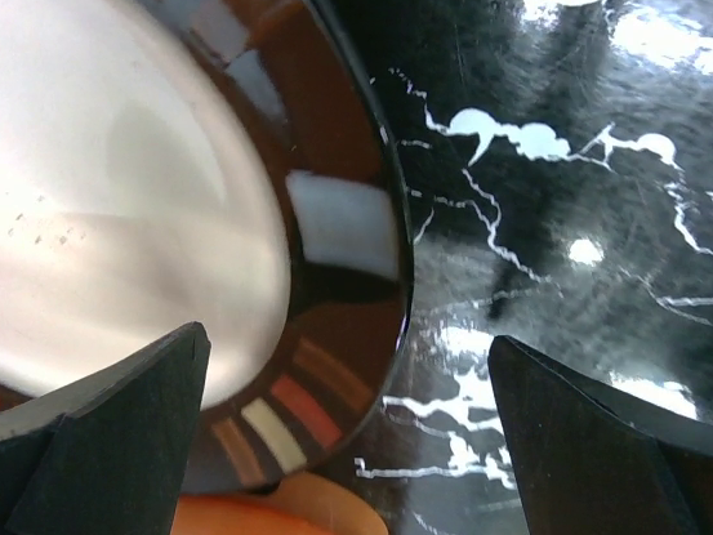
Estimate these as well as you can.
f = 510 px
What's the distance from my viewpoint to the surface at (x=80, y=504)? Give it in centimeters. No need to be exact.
roughly 8 cm
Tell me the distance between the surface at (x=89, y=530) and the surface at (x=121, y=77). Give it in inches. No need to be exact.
roughly 4 in
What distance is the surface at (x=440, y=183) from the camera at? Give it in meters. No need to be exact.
roughly 0.13 m
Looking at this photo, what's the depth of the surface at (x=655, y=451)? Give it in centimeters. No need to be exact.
roughly 7 cm
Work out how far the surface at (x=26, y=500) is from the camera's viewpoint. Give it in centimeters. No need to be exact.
roughly 7 cm
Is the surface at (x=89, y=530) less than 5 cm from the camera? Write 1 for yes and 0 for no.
0
